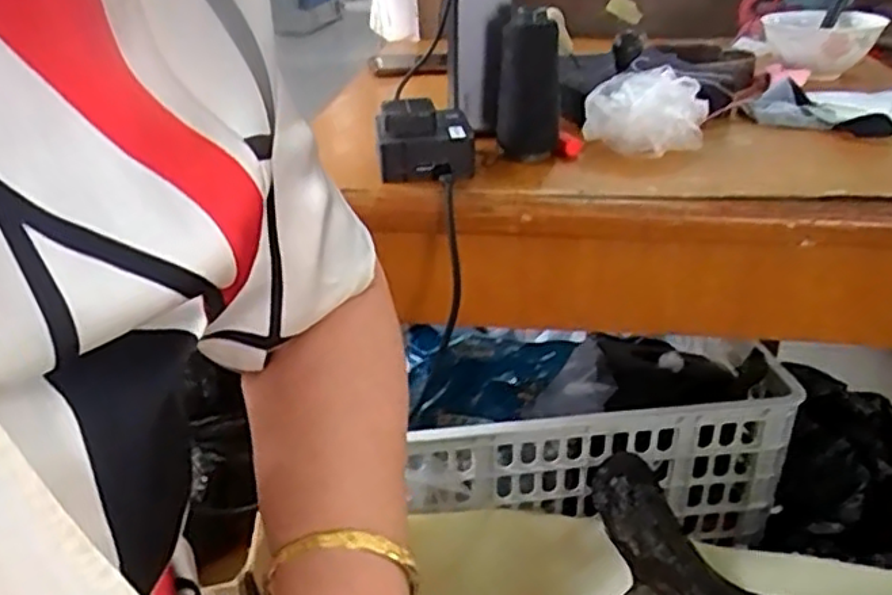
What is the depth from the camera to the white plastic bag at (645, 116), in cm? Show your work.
Opposite edges: (585, 111), (709, 111)
Real span across the line of sight ≈ 9.9 cm
Apparent span = 709 − 585 = 124 px
Focal length ≈ 770 px
Distance = focal length × real span / apparent span = 770 × 9.9 / 124 = 61.5 cm
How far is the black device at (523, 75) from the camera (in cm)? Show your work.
Opposite edges: (534, 8), (526, 160)
Real span across the line of sight ≈ 11.5 cm
Apparent span = √((534 − 526)² + (160 − 8)²) = 152 px
Distance = focal length × real span / apparent span = 770 × 11.5 / 152 = 58.3 cm
